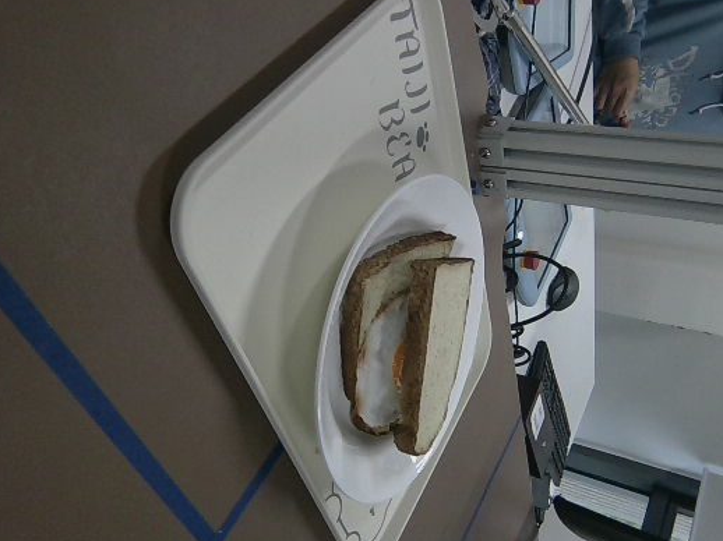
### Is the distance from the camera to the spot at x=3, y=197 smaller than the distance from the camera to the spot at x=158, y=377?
yes

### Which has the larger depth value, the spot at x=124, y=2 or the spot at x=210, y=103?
I think the spot at x=210, y=103.

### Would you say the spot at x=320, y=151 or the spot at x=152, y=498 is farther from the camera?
The more distant is the spot at x=320, y=151.

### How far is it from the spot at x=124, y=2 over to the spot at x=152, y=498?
Close to 9 in.

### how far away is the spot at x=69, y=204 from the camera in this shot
It's about 10 in away.

